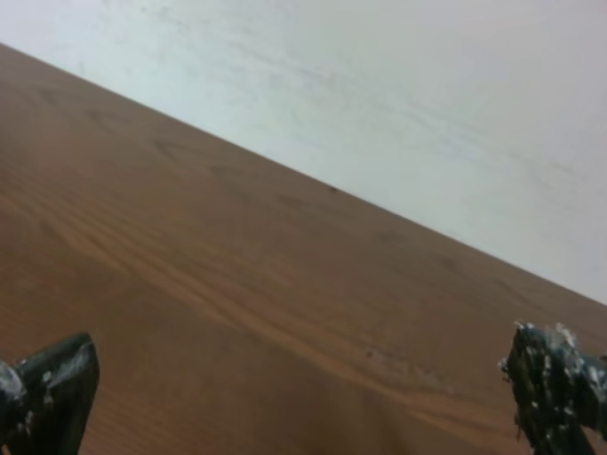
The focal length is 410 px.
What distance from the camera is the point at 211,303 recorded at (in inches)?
13.68

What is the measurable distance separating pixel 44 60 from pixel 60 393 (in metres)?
0.791

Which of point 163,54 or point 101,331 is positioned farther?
point 163,54

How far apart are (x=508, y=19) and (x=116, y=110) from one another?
548mm

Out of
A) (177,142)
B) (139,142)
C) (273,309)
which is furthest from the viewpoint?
(177,142)

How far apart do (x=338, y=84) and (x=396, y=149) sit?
12.4 cm

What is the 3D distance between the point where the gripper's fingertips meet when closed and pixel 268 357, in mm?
237

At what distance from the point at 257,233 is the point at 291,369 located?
0.594 feet

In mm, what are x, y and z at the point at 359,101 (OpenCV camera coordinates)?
(79, -176, 575)

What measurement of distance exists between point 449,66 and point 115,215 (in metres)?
0.439

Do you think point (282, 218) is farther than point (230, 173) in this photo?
No

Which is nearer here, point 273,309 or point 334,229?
point 273,309

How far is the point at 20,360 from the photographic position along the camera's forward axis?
253 millimetres

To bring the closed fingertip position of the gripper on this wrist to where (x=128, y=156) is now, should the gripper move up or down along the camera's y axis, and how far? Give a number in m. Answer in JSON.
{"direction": "up", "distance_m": 0.125}

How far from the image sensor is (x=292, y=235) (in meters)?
0.481

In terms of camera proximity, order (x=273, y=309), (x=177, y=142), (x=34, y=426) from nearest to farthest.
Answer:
(x=34, y=426) < (x=273, y=309) < (x=177, y=142)

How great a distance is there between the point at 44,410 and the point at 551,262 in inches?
25.87

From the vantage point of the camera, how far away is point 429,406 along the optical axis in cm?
33.2

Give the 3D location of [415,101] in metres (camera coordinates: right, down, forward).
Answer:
(0.151, -0.170, 0.556)

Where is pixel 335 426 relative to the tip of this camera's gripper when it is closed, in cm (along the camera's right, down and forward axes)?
(2.5, 10.6, 19.4)

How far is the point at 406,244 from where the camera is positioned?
1.820 feet

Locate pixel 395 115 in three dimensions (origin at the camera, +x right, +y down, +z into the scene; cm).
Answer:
(12.7, -15.5, 57.0)

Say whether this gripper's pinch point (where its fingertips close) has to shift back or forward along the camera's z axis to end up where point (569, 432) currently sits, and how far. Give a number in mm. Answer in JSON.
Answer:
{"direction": "back", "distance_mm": 17}

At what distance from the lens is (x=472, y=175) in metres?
0.574

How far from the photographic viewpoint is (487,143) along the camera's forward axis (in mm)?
552

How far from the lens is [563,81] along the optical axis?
1.643 feet

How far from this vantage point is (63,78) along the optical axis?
2.138 ft
